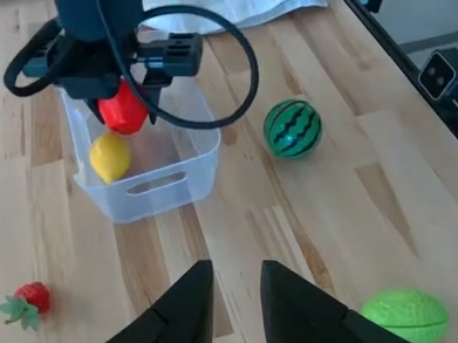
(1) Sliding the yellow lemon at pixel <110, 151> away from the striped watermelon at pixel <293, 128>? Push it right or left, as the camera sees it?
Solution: left
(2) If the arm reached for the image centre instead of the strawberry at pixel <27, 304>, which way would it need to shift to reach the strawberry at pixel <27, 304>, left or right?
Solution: left
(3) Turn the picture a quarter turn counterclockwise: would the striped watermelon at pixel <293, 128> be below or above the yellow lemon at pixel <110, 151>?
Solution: above
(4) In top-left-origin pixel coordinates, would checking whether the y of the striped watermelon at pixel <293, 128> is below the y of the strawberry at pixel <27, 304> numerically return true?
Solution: yes
